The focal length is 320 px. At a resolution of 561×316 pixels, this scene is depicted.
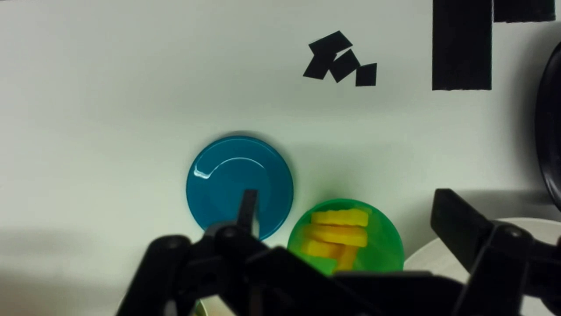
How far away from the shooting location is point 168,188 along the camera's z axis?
0.304 metres

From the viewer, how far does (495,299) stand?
0.250ft

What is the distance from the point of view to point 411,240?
0.937ft

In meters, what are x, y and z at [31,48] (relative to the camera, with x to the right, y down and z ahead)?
(-0.240, -0.107, 0.309)

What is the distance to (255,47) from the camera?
0.957 ft

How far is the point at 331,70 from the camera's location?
287mm

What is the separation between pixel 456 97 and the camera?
0.279 metres

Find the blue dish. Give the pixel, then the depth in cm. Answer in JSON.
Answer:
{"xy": [234, 178], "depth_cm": 29.5}

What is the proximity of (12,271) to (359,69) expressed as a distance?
38.7 centimetres

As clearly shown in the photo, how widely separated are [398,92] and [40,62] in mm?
336

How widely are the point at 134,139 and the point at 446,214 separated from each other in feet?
0.885

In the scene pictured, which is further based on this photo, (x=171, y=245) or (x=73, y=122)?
(x=73, y=122)

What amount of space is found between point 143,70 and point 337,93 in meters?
0.182

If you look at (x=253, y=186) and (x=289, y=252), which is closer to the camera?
(x=289, y=252)

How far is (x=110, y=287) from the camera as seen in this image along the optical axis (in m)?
0.312

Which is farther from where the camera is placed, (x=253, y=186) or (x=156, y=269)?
(x=253, y=186)

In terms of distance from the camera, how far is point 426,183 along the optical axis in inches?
11.16

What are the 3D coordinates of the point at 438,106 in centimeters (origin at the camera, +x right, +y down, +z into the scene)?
(13.7, -4.6, 28.1)
